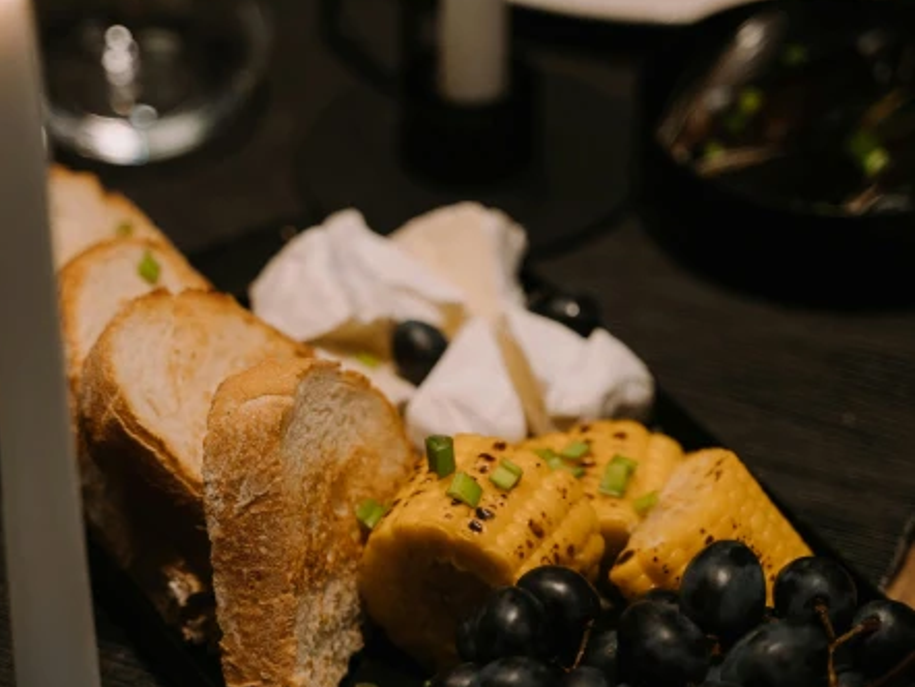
Which is further into the scene, the black candle holder located at <435, 133> or the white candle located at <32, 383>? the black candle holder
